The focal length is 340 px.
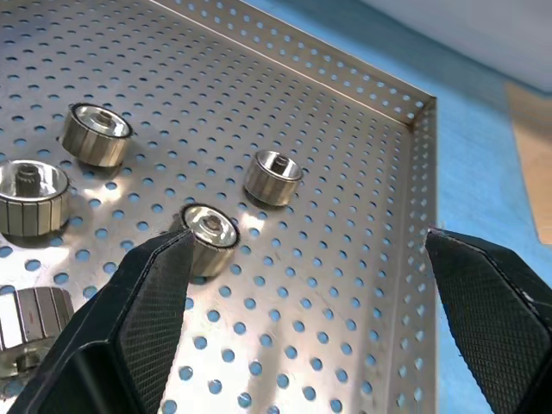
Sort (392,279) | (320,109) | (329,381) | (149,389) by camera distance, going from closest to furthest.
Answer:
(149,389)
(329,381)
(392,279)
(320,109)

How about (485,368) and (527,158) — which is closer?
(485,368)

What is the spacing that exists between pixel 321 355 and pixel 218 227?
0.09 meters

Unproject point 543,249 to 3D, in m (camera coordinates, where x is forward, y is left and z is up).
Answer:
(0.297, -0.241, -0.037)

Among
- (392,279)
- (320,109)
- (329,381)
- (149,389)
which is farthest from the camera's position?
(320,109)

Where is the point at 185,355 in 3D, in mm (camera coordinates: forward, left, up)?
(158, 40, -69)

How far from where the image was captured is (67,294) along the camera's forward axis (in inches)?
5.49

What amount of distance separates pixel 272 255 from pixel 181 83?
0.537 ft

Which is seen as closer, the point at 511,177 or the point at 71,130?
the point at 71,130

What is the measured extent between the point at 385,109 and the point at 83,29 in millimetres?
284

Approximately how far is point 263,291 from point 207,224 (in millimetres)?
49

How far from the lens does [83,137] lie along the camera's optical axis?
7.48 inches

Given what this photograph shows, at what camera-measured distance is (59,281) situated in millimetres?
155

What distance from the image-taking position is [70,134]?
0.19 m

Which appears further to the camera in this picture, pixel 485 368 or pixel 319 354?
pixel 319 354

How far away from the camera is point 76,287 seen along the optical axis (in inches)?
6.10

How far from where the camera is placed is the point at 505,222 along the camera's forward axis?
302mm

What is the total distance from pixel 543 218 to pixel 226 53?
347 mm

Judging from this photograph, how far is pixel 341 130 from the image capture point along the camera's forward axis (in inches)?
12.07

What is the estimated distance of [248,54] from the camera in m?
0.33

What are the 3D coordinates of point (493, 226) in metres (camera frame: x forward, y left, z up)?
(0.293, -0.194, -0.016)

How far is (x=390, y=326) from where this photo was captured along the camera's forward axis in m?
0.20

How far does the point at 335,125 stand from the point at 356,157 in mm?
41
